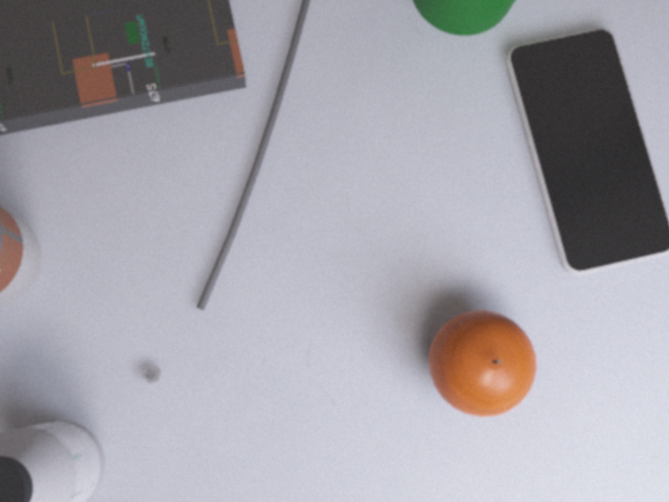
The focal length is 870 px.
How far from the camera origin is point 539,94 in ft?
1.821

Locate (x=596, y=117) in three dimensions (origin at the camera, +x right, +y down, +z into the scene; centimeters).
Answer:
(16.5, -8.5, 55.6)

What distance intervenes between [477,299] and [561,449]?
0.102 metres

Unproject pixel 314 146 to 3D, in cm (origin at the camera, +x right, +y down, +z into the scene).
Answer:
(-1.2, -6.6, 54.8)

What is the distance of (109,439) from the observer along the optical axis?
1.683 feet

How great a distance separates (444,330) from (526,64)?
0.603 feet

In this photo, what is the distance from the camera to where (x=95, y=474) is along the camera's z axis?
48.3cm

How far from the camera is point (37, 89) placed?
1.685ft

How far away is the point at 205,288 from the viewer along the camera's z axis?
0.525 meters

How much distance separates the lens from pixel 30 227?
1.730 ft

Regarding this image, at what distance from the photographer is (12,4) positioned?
20.48 inches

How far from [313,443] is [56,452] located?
16.0 cm

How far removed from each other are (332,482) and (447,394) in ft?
0.294

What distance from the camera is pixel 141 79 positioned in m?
0.519
